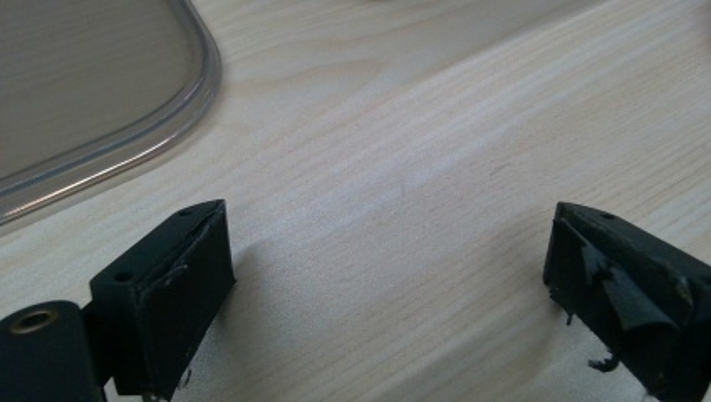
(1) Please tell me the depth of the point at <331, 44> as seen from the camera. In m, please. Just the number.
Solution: 0.142
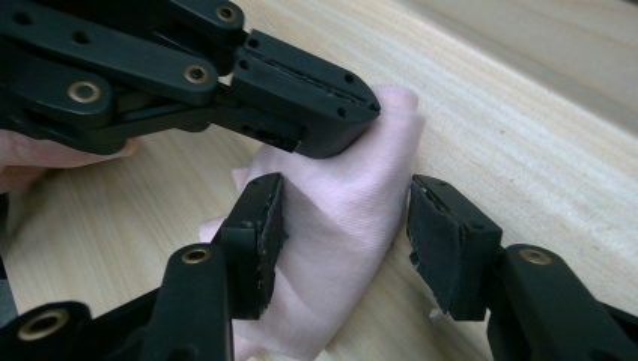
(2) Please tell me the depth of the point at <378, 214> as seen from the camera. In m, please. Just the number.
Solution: 0.087
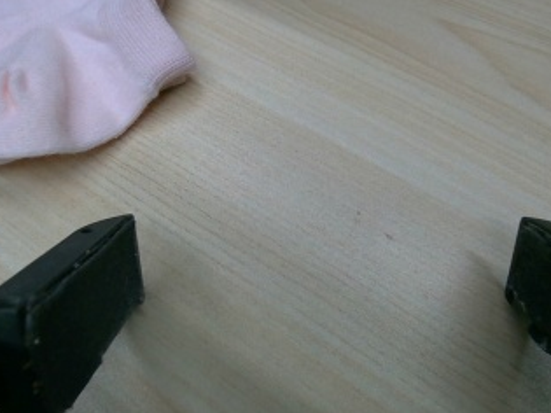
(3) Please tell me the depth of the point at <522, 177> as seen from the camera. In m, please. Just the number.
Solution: 0.109
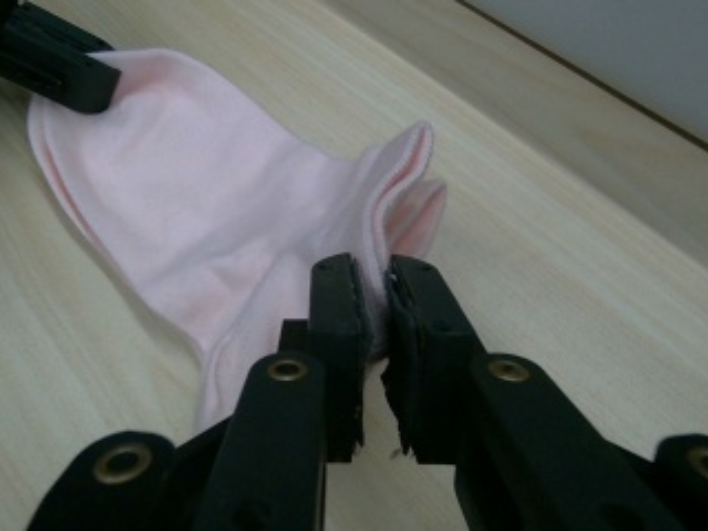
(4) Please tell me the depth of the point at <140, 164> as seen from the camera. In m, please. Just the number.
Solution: 0.185
